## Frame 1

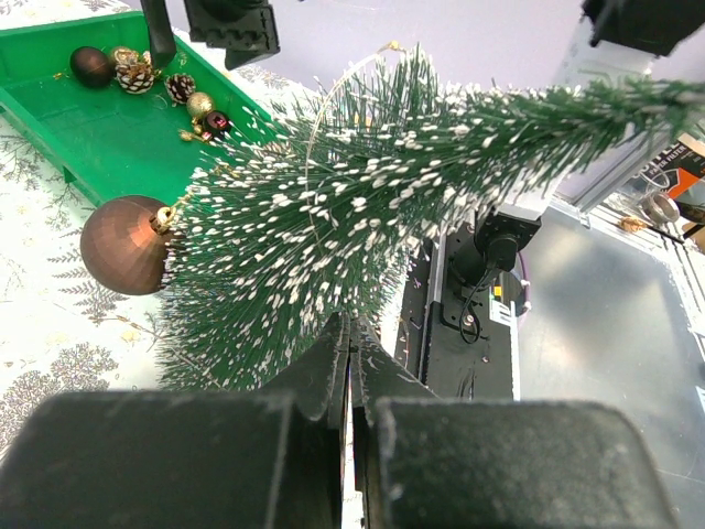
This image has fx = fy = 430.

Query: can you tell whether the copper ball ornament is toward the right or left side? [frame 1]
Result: left
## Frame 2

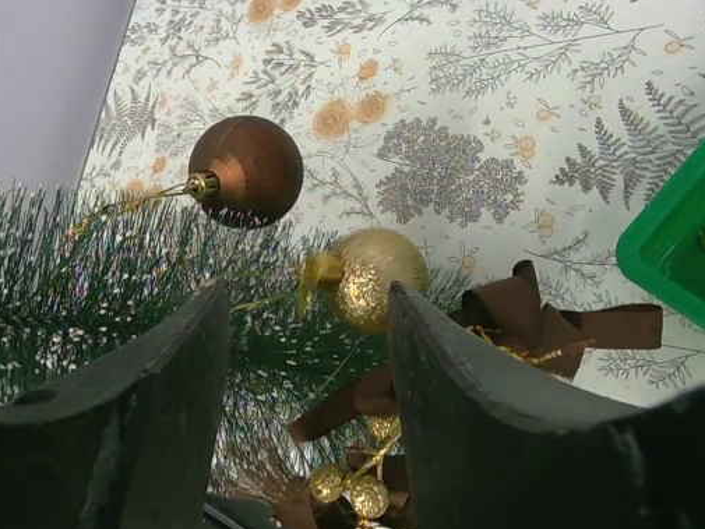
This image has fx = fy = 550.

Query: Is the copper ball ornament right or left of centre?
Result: left
